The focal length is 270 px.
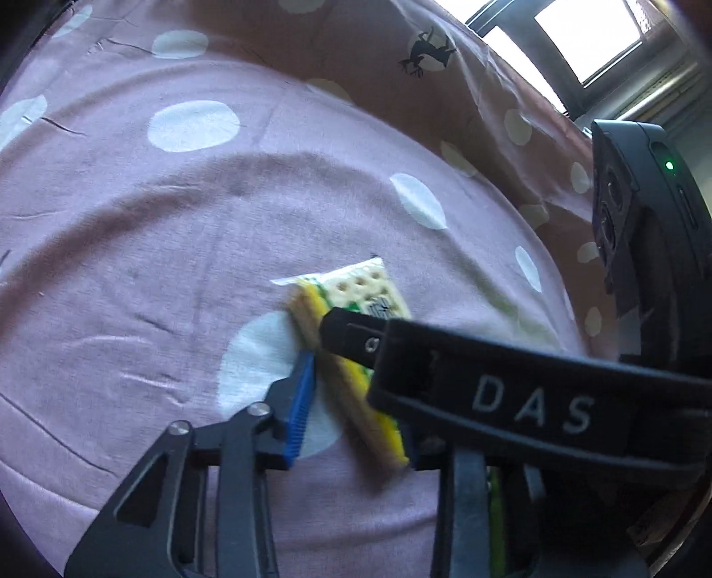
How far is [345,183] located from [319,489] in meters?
0.19

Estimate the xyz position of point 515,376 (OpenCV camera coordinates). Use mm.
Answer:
(30, 16, 43)

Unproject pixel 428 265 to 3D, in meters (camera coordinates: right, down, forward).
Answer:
(0.054, -0.019, 0.201)

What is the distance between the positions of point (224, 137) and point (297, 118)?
7.9 cm

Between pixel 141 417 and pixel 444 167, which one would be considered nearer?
pixel 141 417

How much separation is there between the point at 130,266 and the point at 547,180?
0.58 m

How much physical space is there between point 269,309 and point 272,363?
2.6 cm

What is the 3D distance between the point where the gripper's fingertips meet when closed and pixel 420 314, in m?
0.06

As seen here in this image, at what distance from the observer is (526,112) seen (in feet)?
1.13

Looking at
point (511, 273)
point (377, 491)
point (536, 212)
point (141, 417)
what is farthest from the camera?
point (536, 212)

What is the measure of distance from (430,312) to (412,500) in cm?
12.2

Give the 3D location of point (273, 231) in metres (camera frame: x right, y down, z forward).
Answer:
(-0.046, -0.033, 0.143)

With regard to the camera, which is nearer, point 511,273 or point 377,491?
point 377,491

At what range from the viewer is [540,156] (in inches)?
14.62

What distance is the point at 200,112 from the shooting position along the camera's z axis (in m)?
0.15

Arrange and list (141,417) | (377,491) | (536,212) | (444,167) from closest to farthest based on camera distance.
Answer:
(141,417) < (377,491) < (444,167) < (536,212)

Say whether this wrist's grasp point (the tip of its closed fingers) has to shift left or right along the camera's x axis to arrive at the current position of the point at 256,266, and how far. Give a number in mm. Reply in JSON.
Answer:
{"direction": "left", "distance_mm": 50}

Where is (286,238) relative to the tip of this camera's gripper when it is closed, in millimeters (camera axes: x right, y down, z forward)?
(-39, -64, 16)

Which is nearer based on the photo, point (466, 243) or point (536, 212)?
point (466, 243)

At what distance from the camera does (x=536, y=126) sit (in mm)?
353

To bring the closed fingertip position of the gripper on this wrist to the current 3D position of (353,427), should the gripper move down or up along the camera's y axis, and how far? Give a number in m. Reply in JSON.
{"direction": "down", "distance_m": 0.031}

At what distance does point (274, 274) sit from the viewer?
13.4 centimetres

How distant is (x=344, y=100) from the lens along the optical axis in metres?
0.27

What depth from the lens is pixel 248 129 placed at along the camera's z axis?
16.5cm

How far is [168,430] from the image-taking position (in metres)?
0.07

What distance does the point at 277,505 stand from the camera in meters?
0.09
